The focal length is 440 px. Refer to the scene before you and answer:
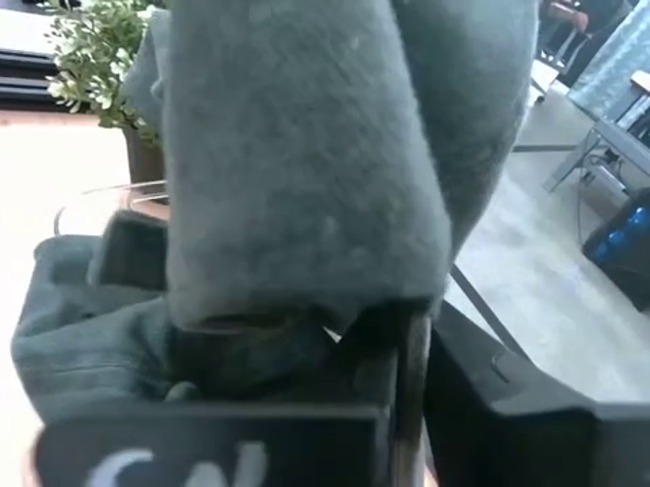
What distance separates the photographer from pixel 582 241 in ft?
8.291

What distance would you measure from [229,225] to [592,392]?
2052mm

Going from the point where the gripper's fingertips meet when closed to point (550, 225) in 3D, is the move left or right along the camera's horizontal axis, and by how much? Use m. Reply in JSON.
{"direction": "right", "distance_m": 1.314}

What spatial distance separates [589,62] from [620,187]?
2.103 meters

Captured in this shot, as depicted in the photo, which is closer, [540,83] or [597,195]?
[597,195]

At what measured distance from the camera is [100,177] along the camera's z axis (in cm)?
42.2

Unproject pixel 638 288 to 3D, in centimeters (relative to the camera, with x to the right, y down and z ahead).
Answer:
(172.9, 25.0, 230.0)

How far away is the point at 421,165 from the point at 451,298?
179.2 centimetres

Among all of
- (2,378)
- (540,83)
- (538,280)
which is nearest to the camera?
(2,378)

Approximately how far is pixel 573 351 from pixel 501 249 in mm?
571

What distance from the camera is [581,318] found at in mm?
2014

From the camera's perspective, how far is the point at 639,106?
240.9 cm

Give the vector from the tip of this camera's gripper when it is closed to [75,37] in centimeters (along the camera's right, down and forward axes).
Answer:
(-17.8, -15.0, 18.2)

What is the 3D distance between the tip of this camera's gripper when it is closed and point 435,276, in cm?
3.0

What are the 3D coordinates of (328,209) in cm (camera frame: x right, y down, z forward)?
(0.1, -0.6, 8.2)

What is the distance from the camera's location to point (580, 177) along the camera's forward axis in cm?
300.6

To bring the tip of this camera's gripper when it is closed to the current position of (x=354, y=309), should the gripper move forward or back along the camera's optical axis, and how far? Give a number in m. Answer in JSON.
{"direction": "back", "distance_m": 0.023}

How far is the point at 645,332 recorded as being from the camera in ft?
7.010

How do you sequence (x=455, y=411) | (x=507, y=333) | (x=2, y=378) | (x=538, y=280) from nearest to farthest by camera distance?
(x=455, y=411)
(x=2, y=378)
(x=507, y=333)
(x=538, y=280)

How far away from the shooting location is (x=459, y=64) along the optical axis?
84mm

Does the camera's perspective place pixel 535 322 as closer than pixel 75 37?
No

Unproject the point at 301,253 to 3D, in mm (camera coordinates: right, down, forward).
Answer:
(-4, 2, 85)

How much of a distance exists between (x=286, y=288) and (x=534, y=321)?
6.713ft

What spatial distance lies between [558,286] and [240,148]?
2372mm

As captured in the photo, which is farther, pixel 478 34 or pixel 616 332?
pixel 616 332

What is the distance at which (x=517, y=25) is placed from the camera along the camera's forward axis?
8.4 centimetres

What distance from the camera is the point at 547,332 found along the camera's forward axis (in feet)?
6.105
